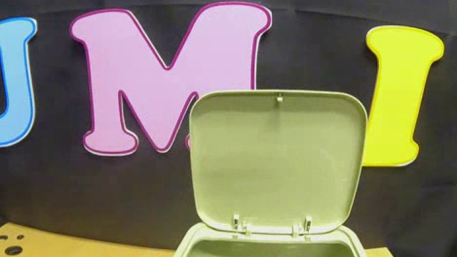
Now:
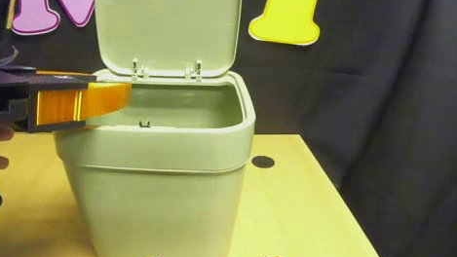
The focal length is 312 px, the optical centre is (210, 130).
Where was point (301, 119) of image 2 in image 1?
[390, 233]
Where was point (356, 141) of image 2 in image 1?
[444, 248]
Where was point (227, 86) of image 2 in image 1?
[340, 245]
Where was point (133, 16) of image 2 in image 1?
[236, 168]
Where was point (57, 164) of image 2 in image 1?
out of view
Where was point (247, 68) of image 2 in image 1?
hidden
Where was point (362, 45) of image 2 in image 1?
out of view
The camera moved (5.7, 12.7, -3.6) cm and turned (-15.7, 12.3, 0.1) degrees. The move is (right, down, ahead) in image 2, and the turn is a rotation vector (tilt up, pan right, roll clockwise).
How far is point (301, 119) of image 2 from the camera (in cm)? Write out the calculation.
In image 1: (390, 233)
Lens distortion: too large to triangulate
Estimated depth ≈ 78.4 cm
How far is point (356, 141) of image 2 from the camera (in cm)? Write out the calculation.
In image 1: (444, 248)
Lens distortion: too large to triangulate
Estimated depth ≈ 81.3 cm
